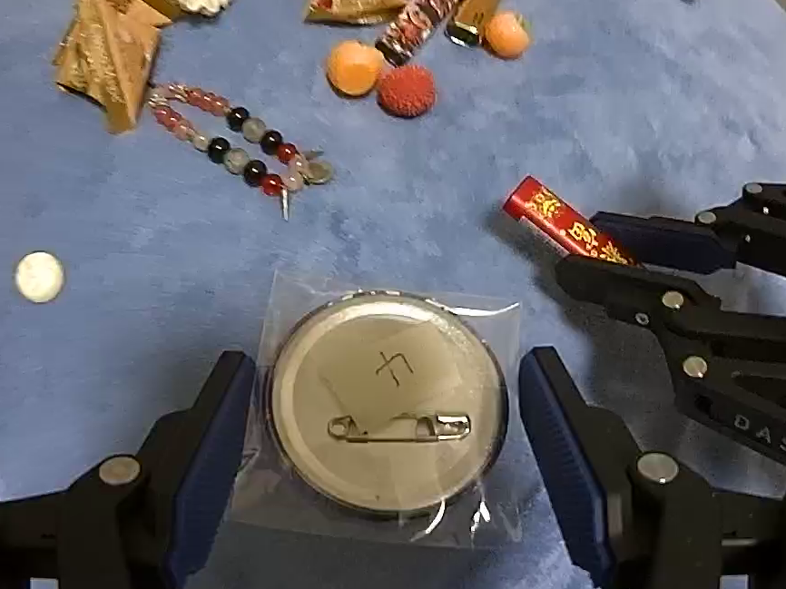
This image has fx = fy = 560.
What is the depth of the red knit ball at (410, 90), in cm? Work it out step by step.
Actual span ≈ 2.7 cm
Endpoints: (376, 98), (435, 86)
Span in the image = √((435 - 376)² + (98 - 86)²) = 60 px
Depth = focal length × actual span / span in the image = 560 × 2.7 / 60 = 25.2 cm
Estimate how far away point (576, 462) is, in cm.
7.7
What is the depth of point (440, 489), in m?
0.10
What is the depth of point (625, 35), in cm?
31.7
